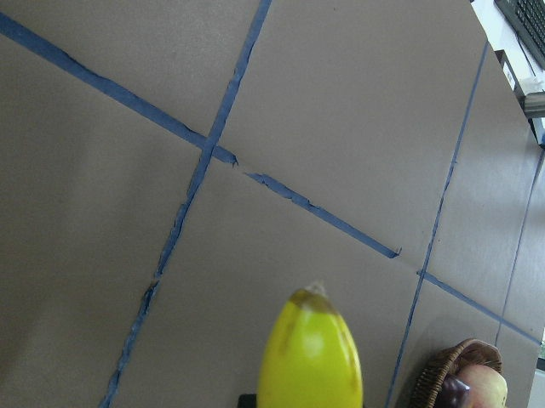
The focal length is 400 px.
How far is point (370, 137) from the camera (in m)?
0.444
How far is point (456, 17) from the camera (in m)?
0.557
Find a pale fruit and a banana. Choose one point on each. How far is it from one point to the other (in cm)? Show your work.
Pale fruit: pixel (485, 382), depth ~ 59.9 cm
Banana: pixel (311, 370), depth ~ 13.5 cm
Gap across the image ~ 37.6 cm
Depth gap = 59.9 - 13.5 = 46.4 cm
Distance = sqrt(gap across the image**2 + depth gap**2) = sqrt(37.6**2 + 46.4**2) = 59.7 cm
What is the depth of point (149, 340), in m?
0.285
